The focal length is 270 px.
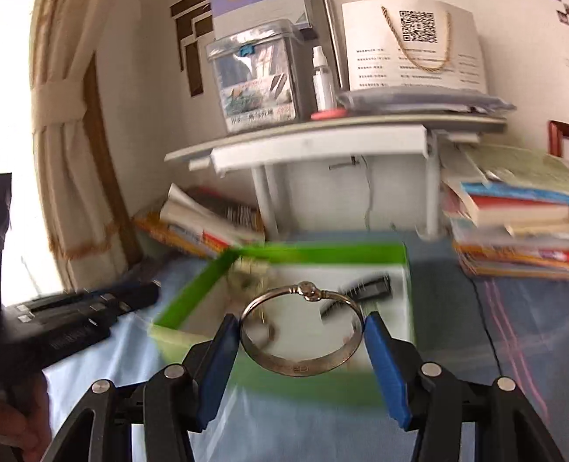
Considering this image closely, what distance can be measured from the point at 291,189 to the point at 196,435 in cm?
51.5

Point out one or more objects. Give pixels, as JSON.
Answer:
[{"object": "silver bangle", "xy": [301, 331]}]

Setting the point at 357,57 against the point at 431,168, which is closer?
the point at 357,57

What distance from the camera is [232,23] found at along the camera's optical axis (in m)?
0.405

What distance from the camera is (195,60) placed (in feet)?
1.760

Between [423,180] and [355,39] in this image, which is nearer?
[355,39]

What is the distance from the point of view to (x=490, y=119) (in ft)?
0.677

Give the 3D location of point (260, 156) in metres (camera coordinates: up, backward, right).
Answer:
(0.084, -0.296, -0.028)

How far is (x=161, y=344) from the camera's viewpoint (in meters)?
0.261

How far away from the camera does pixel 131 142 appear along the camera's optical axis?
55.9 cm

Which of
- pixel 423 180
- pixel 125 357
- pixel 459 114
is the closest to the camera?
pixel 459 114

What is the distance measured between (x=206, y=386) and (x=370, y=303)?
296mm

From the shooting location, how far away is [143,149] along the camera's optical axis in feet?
1.963

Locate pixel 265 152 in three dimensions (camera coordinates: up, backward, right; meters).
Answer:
(0.087, -0.292, -0.022)

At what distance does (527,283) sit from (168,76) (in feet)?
2.839

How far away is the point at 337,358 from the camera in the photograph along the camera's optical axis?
12.8 cm

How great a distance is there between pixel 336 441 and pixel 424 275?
27.3 cm

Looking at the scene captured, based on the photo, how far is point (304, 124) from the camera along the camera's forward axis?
0.907ft
